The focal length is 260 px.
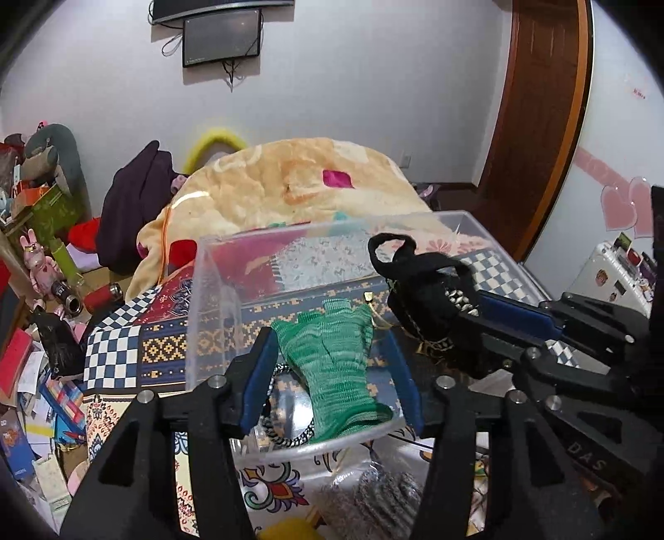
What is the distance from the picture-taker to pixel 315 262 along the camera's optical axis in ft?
0.757

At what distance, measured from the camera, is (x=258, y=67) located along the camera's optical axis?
3.236 feet

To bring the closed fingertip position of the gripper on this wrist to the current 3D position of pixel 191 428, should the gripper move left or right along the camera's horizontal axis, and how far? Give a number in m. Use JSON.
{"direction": "left", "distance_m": 0.039}

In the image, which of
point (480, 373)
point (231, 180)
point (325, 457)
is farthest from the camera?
point (231, 180)

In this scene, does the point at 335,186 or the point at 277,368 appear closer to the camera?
the point at 277,368

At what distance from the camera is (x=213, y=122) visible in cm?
110.7

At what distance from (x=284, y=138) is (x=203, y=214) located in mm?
993

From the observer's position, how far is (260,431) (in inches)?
5.91

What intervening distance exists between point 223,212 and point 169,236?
150mm

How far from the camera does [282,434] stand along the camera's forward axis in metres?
0.150

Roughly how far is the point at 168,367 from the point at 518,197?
89.37 inches

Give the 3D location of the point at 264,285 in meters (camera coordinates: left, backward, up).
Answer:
(0.063, -0.231, -0.016)

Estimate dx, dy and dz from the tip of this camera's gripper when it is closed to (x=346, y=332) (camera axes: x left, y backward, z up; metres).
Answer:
(-0.010, -0.041, -0.009)

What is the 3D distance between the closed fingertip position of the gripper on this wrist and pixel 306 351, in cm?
4.3

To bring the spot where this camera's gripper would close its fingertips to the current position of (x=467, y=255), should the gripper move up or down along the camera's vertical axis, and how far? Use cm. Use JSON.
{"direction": "up", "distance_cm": 4.9}

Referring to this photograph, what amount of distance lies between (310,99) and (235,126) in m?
0.445

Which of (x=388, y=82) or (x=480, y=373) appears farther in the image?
(x=388, y=82)

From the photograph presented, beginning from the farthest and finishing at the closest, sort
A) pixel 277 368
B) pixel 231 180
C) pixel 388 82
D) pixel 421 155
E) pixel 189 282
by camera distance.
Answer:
1. pixel 421 155
2. pixel 388 82
3. pixel 231 180
4. pixel 189 282
5. pixel 277 368

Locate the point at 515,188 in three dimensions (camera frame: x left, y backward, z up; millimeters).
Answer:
(-1487, -1614, 650)

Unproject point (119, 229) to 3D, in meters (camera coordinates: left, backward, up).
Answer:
(0.578, -0.507, 0.105)

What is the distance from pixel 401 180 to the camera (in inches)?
29.68

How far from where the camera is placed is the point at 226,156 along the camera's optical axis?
2.215 ft

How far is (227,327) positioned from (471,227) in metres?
0.248

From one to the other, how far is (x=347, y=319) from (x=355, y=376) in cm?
4.6

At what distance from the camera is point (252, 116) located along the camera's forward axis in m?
1.169

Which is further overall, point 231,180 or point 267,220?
point 231,180

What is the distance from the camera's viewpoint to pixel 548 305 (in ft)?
0.371
